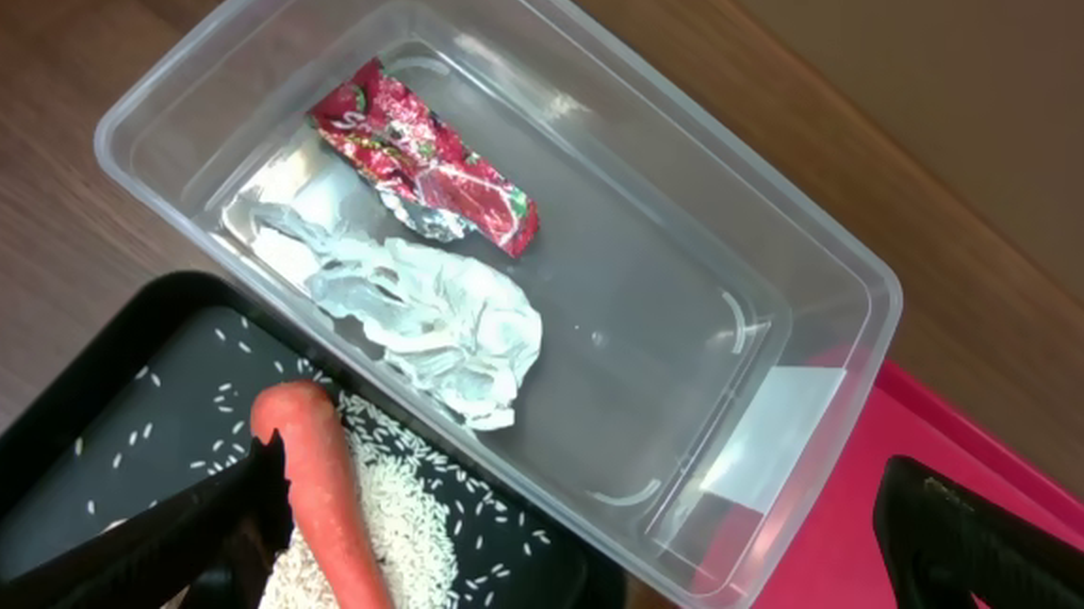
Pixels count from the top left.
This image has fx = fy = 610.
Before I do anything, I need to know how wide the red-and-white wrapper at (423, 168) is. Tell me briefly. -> About 5.0 cm across.
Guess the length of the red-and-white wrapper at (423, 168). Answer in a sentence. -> It's 13.7 cm long.
